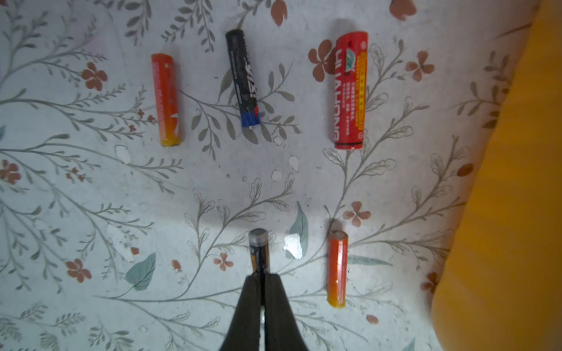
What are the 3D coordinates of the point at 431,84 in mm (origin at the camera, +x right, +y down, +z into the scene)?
(80, -41, 96)

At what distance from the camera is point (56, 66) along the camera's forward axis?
0.114 meters

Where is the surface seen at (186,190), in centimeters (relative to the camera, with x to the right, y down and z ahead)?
(-4.9, 1.0, 12.0)

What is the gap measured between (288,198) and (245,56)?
73 mm

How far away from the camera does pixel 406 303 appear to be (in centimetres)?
12.0

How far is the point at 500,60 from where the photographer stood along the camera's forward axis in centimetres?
9.1

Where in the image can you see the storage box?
[501,182]

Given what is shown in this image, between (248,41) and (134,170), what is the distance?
0.319 feet

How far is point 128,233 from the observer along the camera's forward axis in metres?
0.131

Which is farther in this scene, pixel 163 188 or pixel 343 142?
pixel 163 188

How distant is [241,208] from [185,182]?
3.7 cm

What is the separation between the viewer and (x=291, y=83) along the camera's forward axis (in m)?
0.102

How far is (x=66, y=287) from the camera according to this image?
146mm

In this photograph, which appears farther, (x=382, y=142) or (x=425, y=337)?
(x=425, y=337)

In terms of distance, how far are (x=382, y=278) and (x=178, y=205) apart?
0.131 m

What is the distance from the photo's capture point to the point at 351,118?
9.1 centimetres

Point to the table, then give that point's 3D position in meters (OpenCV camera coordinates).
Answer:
[91,197], at (-0.115, 0.015, 0.129)

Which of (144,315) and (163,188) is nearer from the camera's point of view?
(163,188)

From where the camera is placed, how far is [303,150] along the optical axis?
0.109 metres
